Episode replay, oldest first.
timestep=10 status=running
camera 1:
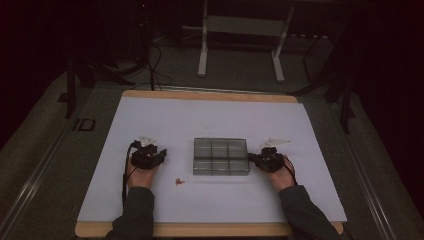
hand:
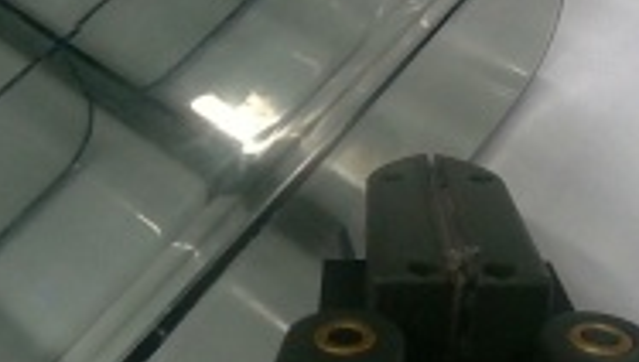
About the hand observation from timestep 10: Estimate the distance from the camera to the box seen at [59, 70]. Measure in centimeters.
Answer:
about 13.0 cm
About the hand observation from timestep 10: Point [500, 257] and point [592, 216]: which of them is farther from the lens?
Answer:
point [592, 216]
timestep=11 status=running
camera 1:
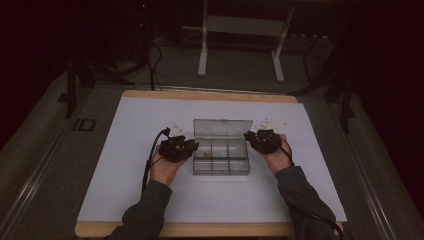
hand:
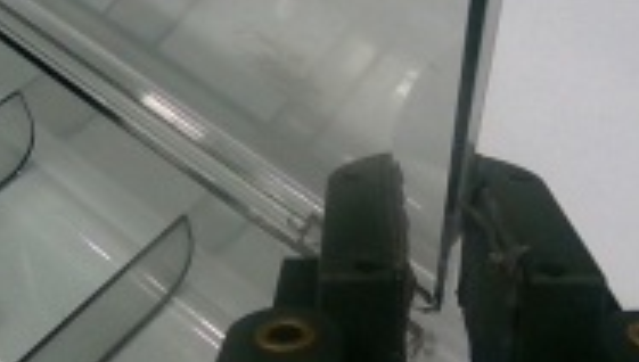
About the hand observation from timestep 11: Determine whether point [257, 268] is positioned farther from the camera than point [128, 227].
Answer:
no
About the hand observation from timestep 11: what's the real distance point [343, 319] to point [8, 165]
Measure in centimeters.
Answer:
about 15.1 cm
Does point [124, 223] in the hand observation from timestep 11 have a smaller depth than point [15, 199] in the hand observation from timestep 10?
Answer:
no
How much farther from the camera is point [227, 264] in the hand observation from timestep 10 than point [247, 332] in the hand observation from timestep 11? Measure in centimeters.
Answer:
5.7 cm
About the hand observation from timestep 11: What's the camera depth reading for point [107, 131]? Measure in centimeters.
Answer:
about 16.7 cm
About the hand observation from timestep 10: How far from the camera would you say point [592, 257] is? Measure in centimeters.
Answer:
about 12.0 cm
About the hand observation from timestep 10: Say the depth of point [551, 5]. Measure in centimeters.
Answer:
about 12.6 cm
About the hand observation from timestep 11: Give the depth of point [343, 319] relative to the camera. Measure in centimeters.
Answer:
about 7.6 cm
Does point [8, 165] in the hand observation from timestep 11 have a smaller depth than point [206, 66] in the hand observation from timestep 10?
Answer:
no
